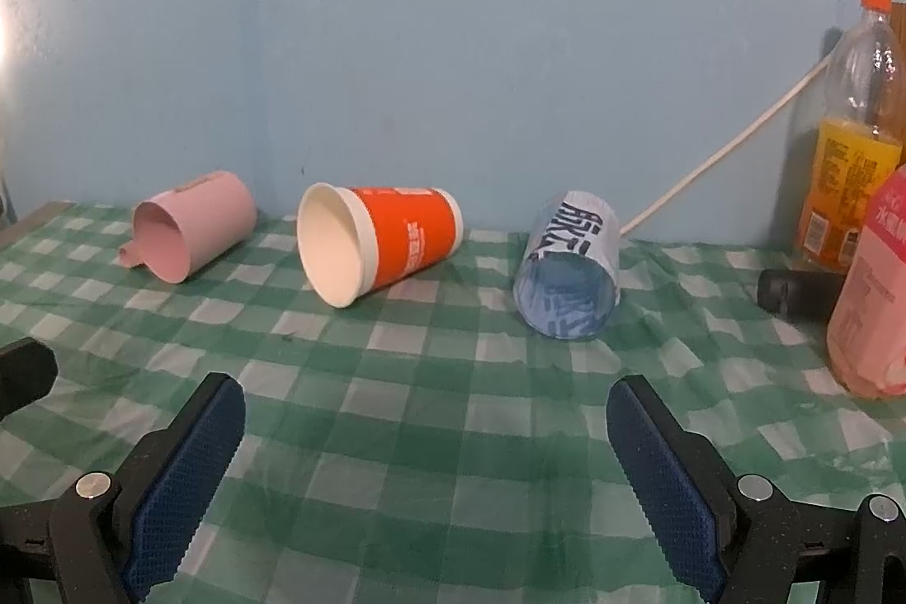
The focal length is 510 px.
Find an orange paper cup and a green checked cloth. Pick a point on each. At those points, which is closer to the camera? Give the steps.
Orange paper cup: pixel (367, 252), depth: about 33.2 cm
Green checked cloth: pixel (422, 540), depth: about 19.8 cm
Compare the depths: 19.8 < 33.2
Closer to the camera: green checked cloth
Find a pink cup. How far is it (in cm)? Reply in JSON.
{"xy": [184, 227], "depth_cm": 36.5}
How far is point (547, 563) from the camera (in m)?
0.18
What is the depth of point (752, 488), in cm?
6.7
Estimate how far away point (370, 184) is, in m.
0.49
